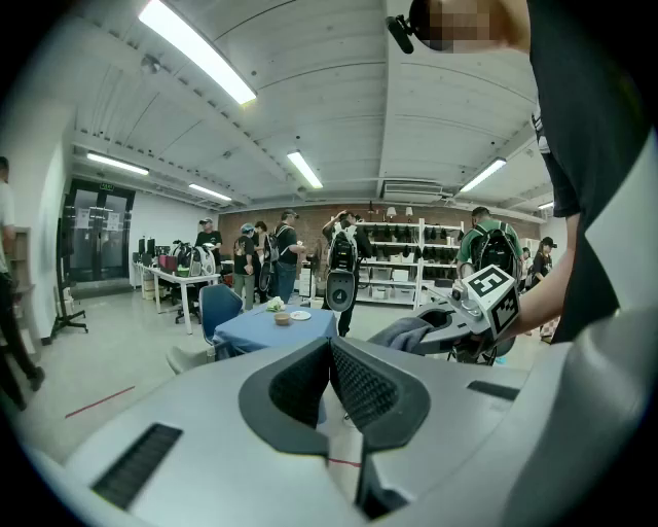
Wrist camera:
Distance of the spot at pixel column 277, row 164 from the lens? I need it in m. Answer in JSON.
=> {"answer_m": 2.844}
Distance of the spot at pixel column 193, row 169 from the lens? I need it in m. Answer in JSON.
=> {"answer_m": 2.610}
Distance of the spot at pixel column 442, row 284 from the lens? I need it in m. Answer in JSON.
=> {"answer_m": 1.847}
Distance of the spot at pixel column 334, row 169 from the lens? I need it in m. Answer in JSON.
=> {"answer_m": 3.079}
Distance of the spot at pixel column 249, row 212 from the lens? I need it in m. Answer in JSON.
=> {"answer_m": 4.914}
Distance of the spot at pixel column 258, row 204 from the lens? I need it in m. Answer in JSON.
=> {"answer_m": 4.805}
